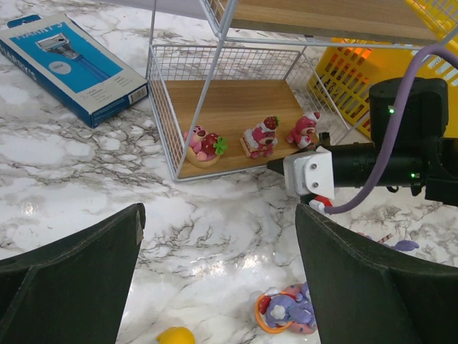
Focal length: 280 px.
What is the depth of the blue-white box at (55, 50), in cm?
44.0
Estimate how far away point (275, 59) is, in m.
0.637
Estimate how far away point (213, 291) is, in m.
0.357
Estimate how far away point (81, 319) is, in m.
0.089
